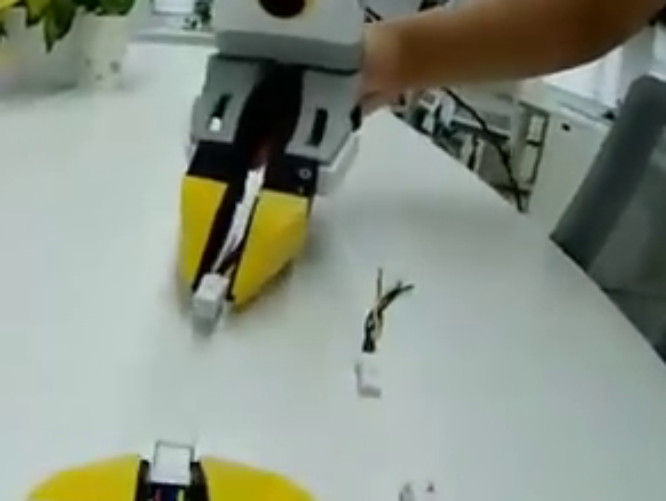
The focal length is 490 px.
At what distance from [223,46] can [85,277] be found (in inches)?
5.49

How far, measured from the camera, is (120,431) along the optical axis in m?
0.130

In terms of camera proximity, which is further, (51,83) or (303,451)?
(51,83)

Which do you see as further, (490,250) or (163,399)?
(490,250)

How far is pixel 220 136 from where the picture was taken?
8.43 inches

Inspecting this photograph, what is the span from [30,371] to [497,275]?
0.865ft

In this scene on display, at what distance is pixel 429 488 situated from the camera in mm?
136

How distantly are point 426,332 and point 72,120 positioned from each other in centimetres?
42.4

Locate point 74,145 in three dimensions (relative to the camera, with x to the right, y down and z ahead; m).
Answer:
(-0.220, -0.093, 0.367)

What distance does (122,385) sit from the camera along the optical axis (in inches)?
5.78

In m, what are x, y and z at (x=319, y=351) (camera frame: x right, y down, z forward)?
(-0.005, 0.040, 0.192)

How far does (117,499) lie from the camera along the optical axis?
8.0 centimetres

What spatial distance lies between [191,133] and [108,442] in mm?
145

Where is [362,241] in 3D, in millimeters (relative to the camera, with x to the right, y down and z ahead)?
(19, -5, 299)

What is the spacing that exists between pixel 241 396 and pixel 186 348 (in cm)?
3.1

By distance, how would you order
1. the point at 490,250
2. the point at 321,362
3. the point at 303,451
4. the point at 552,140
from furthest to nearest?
the point at 552,140
the point at 490,250
the point at 321,362
the point at 303,451

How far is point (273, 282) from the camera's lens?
9.14 inches

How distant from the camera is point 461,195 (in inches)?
17.38

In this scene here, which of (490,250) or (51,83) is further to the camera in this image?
(51,83)

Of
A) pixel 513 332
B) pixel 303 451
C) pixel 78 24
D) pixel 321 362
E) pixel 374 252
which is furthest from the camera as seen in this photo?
pixel 78 24

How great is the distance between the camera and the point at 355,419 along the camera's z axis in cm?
16.2

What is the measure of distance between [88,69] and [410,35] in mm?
523

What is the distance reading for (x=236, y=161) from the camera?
8.41 inches
